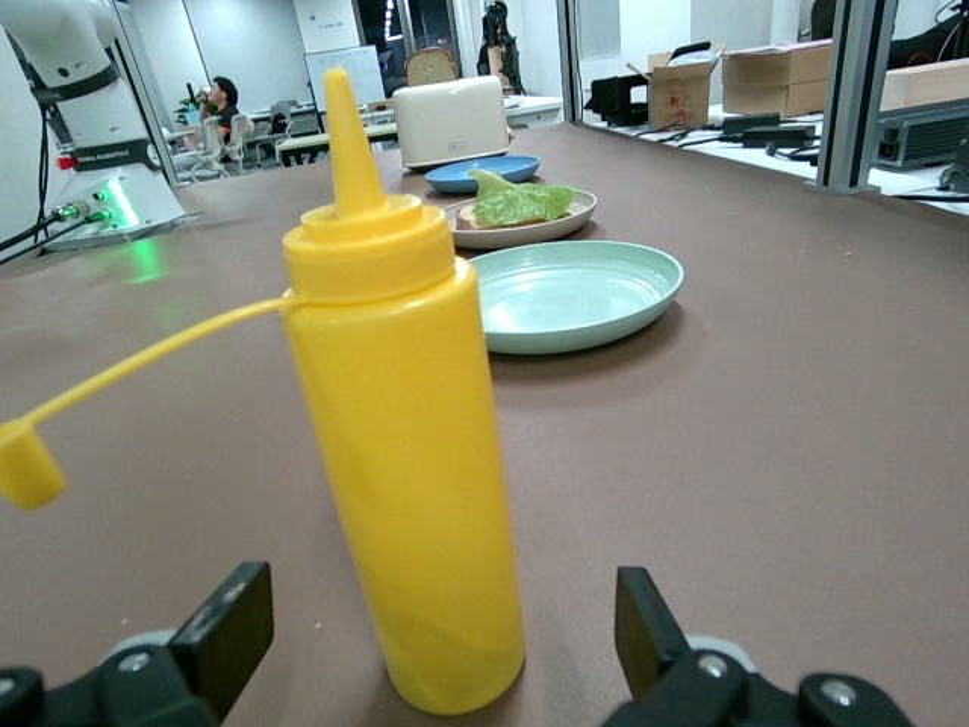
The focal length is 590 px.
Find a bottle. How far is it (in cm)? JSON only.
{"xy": [385, 333], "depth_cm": 11.9}
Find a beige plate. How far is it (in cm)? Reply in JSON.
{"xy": [556, 227], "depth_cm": 61.6}
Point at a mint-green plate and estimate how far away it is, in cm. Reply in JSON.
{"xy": [577, 294], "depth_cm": 46.4}
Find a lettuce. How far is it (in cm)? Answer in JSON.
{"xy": [506, 203], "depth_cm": 65.1}
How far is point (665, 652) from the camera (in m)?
0.113
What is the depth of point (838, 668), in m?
0.177
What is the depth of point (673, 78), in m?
1.349
